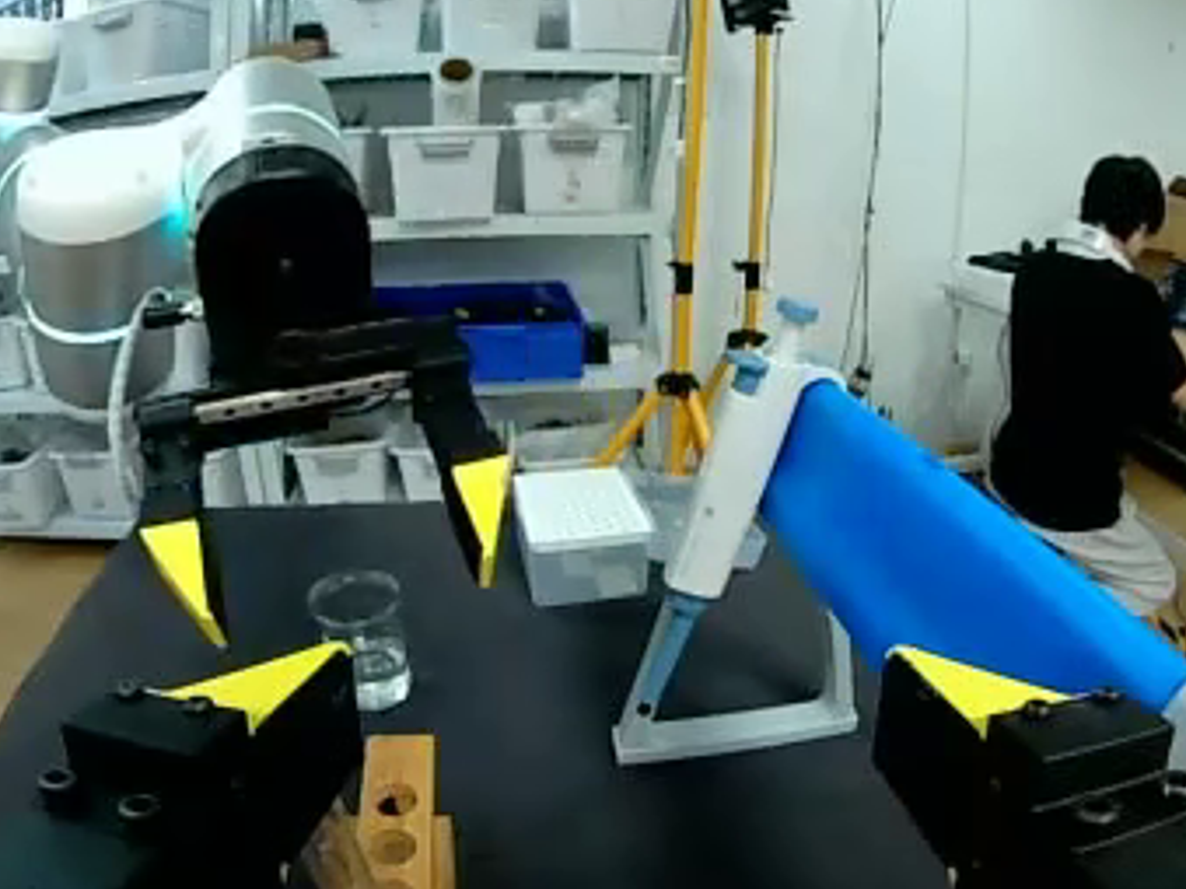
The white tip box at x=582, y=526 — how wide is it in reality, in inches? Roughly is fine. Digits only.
4

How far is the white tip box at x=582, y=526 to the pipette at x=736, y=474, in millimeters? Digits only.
305

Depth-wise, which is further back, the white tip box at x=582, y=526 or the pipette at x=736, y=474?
white tip box

